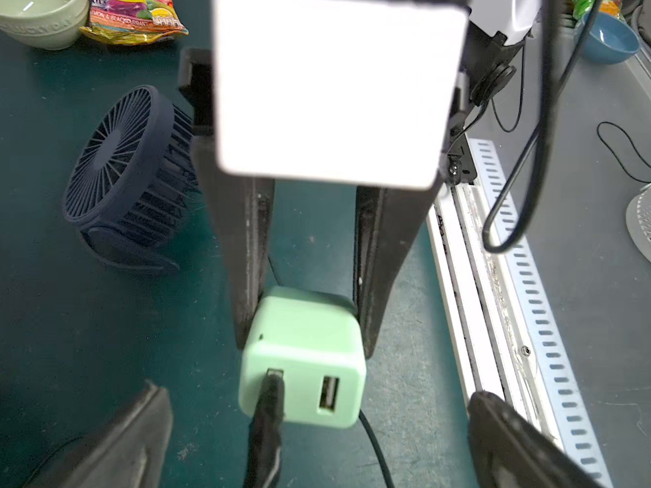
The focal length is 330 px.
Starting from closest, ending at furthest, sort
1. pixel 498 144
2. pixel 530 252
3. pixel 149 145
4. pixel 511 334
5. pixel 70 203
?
pixel 149 145, pixel 70 203, pixel 511 334, pixel 530 252, pixel 498 144

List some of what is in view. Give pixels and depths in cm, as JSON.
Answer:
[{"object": "dark blue fan", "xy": [128, 175], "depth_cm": 24.6}, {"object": "plug", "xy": [302, 358], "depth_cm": 10.7}]

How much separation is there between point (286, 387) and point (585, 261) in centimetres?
46.9

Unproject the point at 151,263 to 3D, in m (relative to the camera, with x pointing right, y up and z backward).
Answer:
(-0.167, -0.016, -0.316)

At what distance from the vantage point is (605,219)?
46.4 cm

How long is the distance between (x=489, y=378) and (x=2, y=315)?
17.98 inches

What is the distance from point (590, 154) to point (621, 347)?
282 mm

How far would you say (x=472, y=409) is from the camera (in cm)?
9.6

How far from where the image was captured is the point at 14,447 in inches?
10.12

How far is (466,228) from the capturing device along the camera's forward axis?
1.352ft

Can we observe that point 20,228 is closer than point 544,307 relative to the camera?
Yes

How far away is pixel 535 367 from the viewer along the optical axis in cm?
36.1

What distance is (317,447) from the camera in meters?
0.296

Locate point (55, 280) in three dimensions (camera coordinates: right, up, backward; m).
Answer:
(-0.252, -0.031, -0.306)

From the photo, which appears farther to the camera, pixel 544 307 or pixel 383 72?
pixel 544 307

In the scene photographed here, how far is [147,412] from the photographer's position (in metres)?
0.089

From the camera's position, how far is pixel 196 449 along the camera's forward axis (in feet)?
0.914

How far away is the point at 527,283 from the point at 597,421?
13.8 cm
